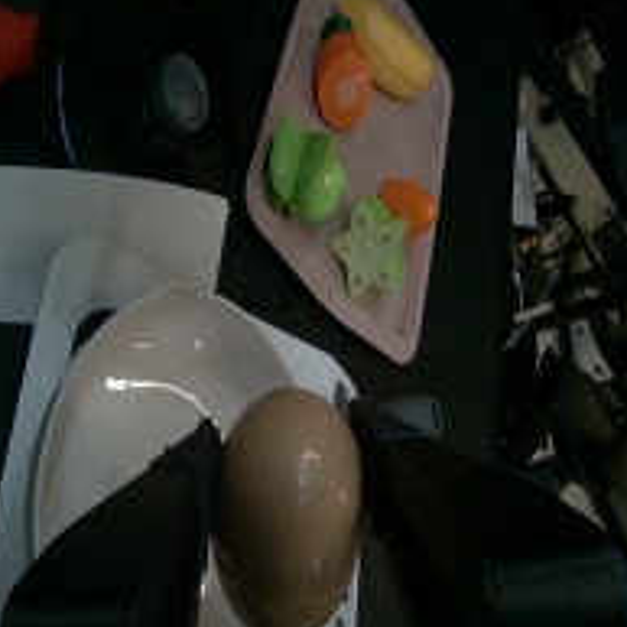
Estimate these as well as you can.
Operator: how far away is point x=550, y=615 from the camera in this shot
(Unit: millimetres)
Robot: About 72 mm
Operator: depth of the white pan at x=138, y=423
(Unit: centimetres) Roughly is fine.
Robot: About 19 cm
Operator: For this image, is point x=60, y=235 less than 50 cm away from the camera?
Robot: Yes
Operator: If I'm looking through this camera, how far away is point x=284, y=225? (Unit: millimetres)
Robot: About 320 mm
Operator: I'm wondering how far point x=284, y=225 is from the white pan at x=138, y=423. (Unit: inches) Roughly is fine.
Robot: About 6 in
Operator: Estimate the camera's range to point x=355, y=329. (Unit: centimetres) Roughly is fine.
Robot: About 34 cm
